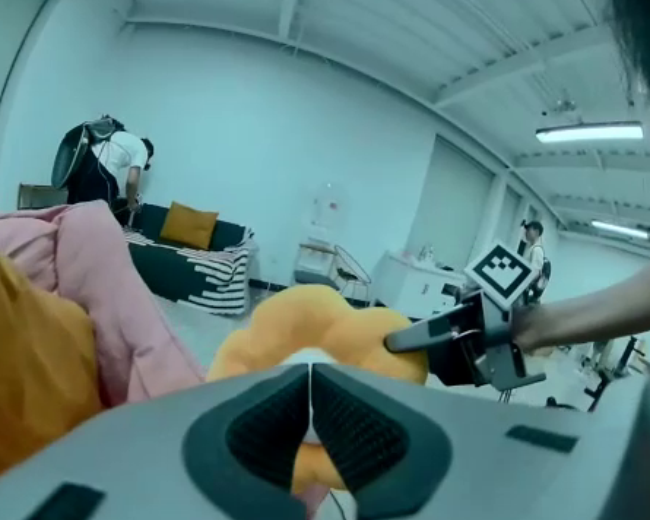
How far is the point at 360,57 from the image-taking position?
6.215 ft

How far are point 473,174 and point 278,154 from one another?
9.480 ft

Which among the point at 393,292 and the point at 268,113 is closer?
the point at 268,113

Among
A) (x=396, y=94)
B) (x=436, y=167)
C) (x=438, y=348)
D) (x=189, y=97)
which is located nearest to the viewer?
(x=438, y=348)

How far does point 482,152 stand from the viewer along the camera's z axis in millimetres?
2778

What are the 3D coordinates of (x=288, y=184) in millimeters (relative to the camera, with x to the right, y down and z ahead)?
(-374, -785, 2186)

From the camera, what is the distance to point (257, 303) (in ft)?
6.653

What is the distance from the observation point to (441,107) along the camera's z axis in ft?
7.213

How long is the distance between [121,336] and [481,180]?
414.4 centimetres

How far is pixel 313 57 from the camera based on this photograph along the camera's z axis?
6.210 feet

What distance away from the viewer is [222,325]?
1.499 meters

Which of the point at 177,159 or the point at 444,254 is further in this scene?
the point at 444,254

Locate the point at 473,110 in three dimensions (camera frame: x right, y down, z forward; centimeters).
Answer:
(193.7, -189.1, 220.4)

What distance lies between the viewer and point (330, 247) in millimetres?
2212

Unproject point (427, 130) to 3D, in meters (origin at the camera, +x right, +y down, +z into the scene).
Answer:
(1.330, -1.643, 2.455)

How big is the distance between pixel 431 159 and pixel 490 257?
9.885 ft

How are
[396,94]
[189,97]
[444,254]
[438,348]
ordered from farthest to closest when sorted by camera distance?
1. [444,254]
2. [396,94]
3. [189,97]
4. [438,348]

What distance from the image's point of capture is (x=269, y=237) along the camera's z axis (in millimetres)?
2274

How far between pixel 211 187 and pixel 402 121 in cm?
232.5

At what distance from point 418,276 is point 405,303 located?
1.076 feet

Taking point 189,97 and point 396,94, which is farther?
point 396,94

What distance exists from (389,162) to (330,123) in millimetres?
812

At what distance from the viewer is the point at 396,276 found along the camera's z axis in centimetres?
243.8
